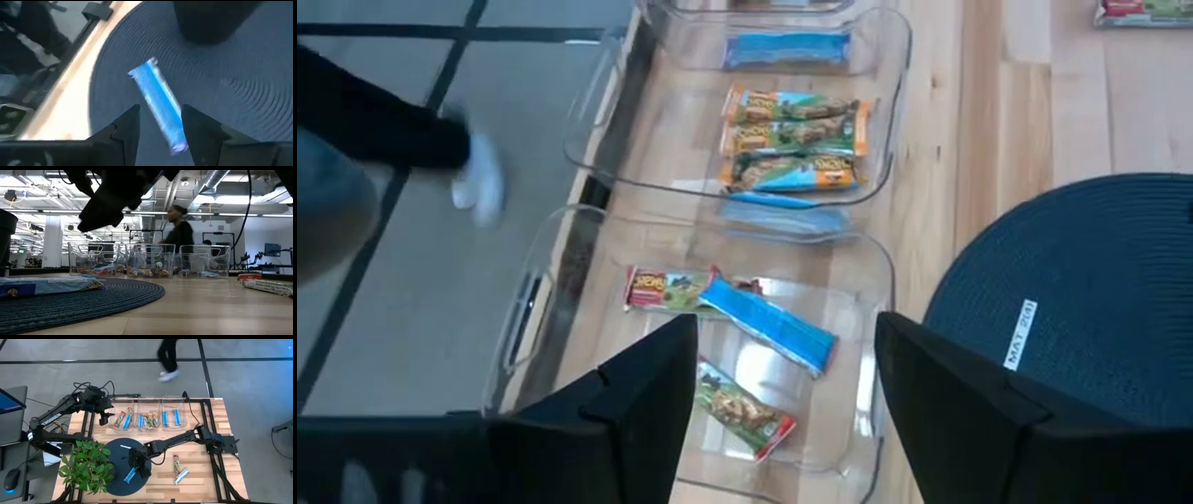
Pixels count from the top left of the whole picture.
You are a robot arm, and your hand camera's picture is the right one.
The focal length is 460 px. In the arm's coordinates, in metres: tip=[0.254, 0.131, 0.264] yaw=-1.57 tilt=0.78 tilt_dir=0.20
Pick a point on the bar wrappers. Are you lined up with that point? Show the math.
Bar wrappers: pixel (790, 137)
Going straight down, the gripper lands at: (828, 417)
Gap right in the image ≈ -0.017 m
Gap up in the image ≈ 0.239 m
Image right, in the arm's axes = (cos(yaw), sin(yaw)) = (cos(-1.57), sin(-1.57)) = (0.001, -1.000)
Image up, in the arm's axes = (-sin(yaw), cos(yaw)) = (1.000, 0.001)
Move = gap right × image right + gap up × image up = -0.017 × (0.001, -1.000) + 0.239 × (1.000, 0.001) = (0.239, 0.017) m
New position = tip + move = (0.254, 0.131) + (0.239, 0.017) = (0.493, 0.148) m
Length of the move = √(0.239² + 0.017²) = 0.240 m
Lined up (within 0.02 m)? 0.240 ≥ 0.02, so no
